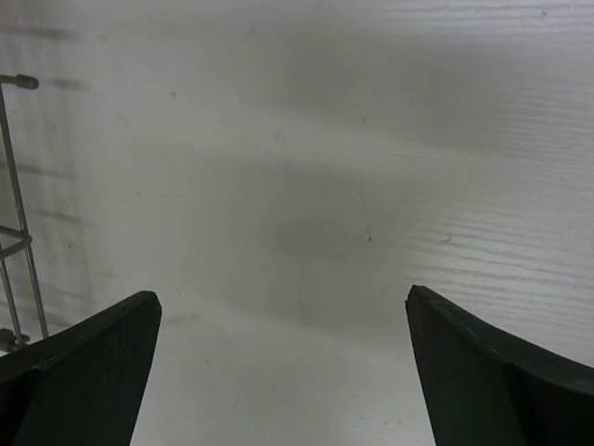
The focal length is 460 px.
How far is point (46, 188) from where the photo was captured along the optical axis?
289 millimetres

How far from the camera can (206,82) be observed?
228 mm

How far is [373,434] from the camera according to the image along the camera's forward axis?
275mm

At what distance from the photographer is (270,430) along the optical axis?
0.996ft

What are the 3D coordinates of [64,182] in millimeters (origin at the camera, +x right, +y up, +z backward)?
(-144, 25, -283)

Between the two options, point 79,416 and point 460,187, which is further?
point 460,187

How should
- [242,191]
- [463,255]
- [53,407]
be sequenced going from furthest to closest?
[242,191]
[463,255]
[53,407]

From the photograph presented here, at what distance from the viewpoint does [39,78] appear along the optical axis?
26.0 centimetres

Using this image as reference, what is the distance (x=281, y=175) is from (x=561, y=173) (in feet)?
0.411

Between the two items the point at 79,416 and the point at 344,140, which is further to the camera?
the point at 344,140

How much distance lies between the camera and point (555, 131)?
185 millimetres

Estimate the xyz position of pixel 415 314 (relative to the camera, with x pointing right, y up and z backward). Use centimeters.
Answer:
(3.6, -2.8, -13.9)

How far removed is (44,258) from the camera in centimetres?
31.5

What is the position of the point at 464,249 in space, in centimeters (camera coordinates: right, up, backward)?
(7.9, -1.3, -21.5)

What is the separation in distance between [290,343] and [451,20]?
0.187 metres

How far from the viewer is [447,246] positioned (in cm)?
21.7

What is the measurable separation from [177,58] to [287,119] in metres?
0.064

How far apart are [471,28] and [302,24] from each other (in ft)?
0.231

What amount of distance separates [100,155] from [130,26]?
0.076 m

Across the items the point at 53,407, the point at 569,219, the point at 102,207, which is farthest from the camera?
the point at 102,207

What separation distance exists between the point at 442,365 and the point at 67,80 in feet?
0.804

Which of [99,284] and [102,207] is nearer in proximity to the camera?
[102,207]

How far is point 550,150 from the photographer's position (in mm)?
188
